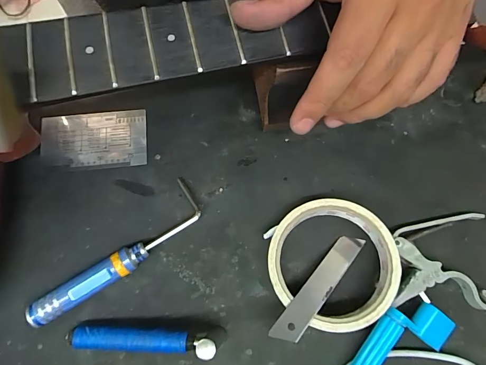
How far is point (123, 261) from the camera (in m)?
0.235
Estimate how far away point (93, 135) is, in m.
0.275
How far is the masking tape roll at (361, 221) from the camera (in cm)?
23.9
